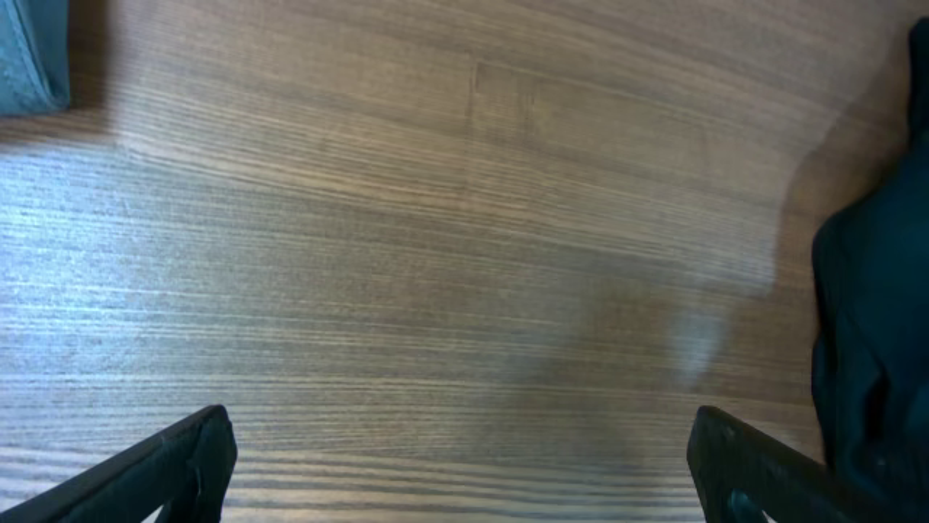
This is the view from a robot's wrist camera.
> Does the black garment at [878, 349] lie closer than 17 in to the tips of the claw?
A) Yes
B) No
A
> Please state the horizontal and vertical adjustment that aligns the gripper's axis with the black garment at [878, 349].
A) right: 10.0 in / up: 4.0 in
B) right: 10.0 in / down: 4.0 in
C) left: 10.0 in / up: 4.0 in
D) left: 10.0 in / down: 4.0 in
B
